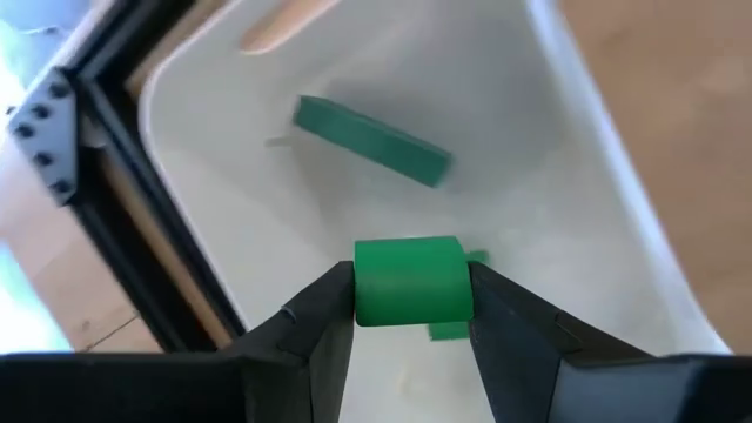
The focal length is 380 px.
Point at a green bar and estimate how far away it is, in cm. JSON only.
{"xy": [373, 140], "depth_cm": 17.1}
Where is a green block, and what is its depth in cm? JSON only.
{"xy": [411, 280], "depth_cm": 9.6}
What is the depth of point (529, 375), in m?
0.07
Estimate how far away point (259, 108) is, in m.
0.17
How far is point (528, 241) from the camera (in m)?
0.18
